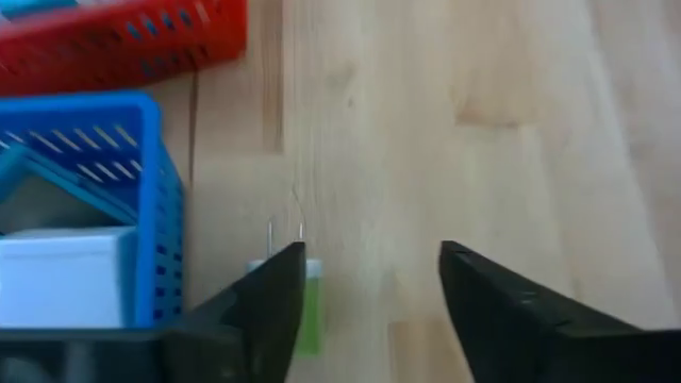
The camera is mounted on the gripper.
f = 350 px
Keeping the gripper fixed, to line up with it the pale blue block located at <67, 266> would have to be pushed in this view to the right.
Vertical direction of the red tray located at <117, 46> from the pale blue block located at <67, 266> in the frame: up
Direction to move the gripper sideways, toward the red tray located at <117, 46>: left.
